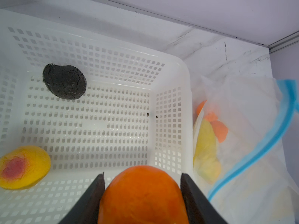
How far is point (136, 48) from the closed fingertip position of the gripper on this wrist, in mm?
203

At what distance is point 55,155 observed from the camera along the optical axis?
24.2 cm

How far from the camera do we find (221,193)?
0.397m

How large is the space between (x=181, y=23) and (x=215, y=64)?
0.172 m

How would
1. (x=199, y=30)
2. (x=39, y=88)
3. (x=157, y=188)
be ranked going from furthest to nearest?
(x=199, y=30), (x=39, y=88), (x=157, y=188)

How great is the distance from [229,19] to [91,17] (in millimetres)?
444

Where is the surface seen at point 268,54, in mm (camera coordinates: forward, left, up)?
(582, -527, 237)

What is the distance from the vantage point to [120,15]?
328mm

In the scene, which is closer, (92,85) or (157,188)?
(157,188)

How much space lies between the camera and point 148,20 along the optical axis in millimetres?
360

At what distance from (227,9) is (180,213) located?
528mm

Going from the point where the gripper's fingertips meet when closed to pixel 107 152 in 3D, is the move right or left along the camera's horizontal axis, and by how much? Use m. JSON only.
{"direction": "left", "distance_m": 0.091}

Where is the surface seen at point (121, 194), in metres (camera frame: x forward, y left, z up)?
(0.074, 0.016, -0.046)

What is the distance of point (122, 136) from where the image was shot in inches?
11.65

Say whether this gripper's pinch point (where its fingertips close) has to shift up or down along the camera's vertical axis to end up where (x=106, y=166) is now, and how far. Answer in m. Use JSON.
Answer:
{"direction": "down", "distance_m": 0.063}

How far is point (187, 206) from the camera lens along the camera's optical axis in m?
0.085

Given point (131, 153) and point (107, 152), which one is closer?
point (107, 152)

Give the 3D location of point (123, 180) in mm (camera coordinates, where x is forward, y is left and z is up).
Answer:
(81, 17, -41)

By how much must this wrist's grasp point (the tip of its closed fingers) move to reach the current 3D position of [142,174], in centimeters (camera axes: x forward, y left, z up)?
(-1.1, -0.1, 1.2)

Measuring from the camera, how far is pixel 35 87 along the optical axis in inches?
9.46

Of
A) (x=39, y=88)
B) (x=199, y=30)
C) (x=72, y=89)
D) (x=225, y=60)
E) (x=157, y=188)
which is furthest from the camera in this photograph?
(x=225, y=60)

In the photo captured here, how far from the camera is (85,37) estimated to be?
19.6cm

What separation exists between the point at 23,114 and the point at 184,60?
0.414 meters

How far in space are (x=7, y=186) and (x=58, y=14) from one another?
0.322 metres

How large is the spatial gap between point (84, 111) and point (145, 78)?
0.153 m

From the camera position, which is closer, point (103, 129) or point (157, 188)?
point (157, 188)

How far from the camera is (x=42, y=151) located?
210 millimetres
